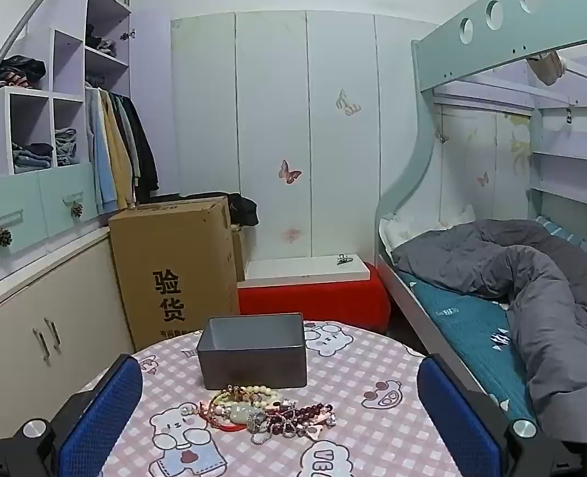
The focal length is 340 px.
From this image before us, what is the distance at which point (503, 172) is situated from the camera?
1896 mm

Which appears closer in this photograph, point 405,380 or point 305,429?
point 305,429

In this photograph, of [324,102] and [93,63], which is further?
[324,102]

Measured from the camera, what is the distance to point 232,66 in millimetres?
1710

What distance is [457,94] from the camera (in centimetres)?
174.1

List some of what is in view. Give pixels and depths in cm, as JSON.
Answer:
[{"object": "grey box", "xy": [252, 350], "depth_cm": 41.6}]

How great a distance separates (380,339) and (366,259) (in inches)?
59.65

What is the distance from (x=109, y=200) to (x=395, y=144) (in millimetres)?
1514

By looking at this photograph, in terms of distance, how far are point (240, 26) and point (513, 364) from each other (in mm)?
2008

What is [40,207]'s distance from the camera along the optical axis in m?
0.91

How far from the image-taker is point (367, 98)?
5.856ft

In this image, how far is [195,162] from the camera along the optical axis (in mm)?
1832

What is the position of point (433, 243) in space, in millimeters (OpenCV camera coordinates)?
(700, 16, 1613)

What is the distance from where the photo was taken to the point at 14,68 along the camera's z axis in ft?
2.49

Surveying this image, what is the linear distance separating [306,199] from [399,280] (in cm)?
69.5

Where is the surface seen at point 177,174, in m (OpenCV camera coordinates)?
(-0.630, -0.357, 1.784)

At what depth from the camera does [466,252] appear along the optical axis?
4.832 feet

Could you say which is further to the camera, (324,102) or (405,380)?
(324,102)
